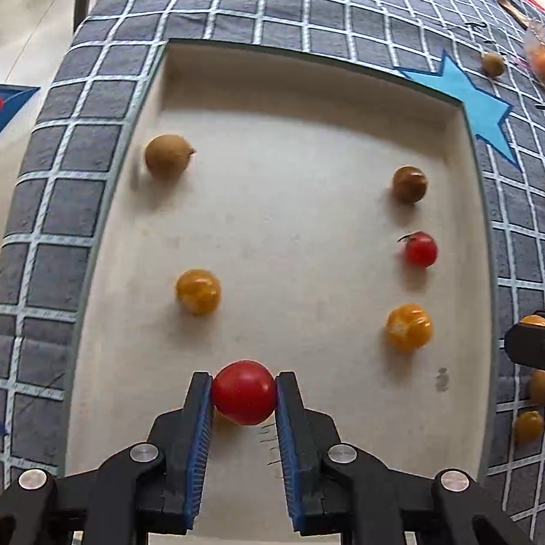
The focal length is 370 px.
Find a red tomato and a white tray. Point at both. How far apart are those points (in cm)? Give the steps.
Red tomato: at (242, 388), depth ≈ 10.9 cm
White tray: at (282, 203), depth ≈ 20.1 cm
Gap in the image plane ≈ 8.1 cm
Depth gap = 20.1 − 10.9 = 9.2 cm
Total distance = √(gap in the image plane² + depth gap²) = √(8.1² + 9.2²) = 12.3 cm
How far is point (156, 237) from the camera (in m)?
0.192
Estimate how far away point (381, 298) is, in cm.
19.3
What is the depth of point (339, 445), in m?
0.081
